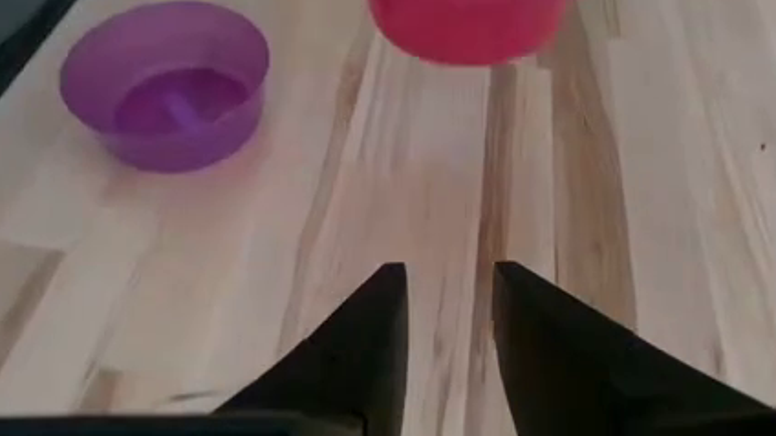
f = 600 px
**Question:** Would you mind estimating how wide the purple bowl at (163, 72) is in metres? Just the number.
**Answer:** 0.116

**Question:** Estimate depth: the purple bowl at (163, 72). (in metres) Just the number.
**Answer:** 0.407

